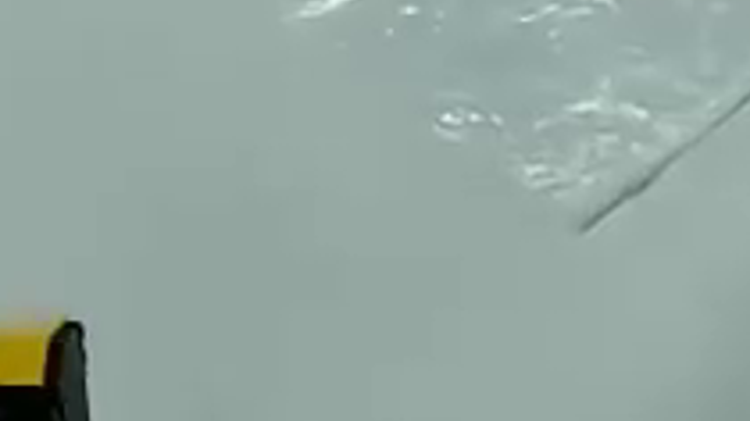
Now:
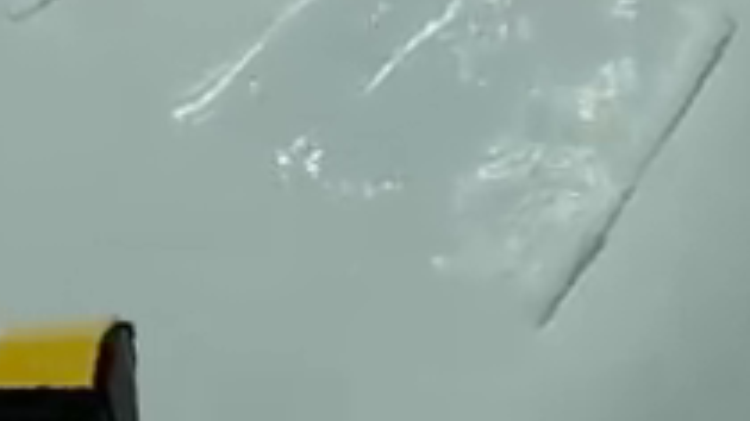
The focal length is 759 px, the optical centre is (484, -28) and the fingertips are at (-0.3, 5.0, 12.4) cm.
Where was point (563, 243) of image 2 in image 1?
[614, 176]
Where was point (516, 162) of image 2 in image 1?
[583, 112]
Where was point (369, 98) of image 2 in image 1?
[460, 44]
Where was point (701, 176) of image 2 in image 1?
out of view
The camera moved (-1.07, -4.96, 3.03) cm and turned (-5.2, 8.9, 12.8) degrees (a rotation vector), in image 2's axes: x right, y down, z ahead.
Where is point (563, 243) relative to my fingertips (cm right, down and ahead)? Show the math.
Match in image 1: (614, 176)
Lens distortion: small
With the camera's turn undone = (614, 176) rotated by (5.2, -8.9, -12.8) degrees = (527, 82)
Disparity in y = 82 - 243 = -161 px
Pixels from centre = 82 - (-28) = 110 px
Depth = (focal length × move down - pixels from centre × move ahead) / disparity = (759 × (-4.96) - 110 × 3.03) / (-161) = (-3764.64 - 333.3) / (-161) = -4097.94 / (-161) = 25.5 cm
Right of the camera ≈ 2.8 cm
Down from the camera ≈ 9.5 cm
From the fingertips = (right, down, depth) - fingertips = (2.8, 9.5, 25.5) - (-0.3, 5.0, 12.4) = (3.1, 4.5, 13.1) cm
Between the fingers? no
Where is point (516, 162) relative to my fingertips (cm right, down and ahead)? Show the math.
Match in image 1: (583, 112)
Lens distortion: small
With the camera's turn undone = (583, 112) rotated by (5.2, -8.9, -12.8) degrees = (485, 29)
Disparity in y = 29 - 162 = -133 px
Pixels from centre = 29 - (-28) = 57 px
Depth = (focal length × move down - pixels from centre × move ahead) / disparity = (759 × (-4.96) - 57 × 3.03) / (-133) = (-3764.64 - 172.71) / (-133) = -3937.35 / (-133) = 29.6 cm
Right of the camera = (x - centre x) × depth / focal length = (516 - 484) × 29.6 / 759 = 1.2 cm
Down from the camera = (y - centre y) × depth / focal length = (162 - (-28)) × 29.6 / 759 = 7.4 cm
From the fingertips = (right, down, depth) - fingertips = (1.2, 7.4, 29.6) - (-0.3, 5.0, 12.4) = (1.5, 2.4, 17.2) cm
Between the fingers? no
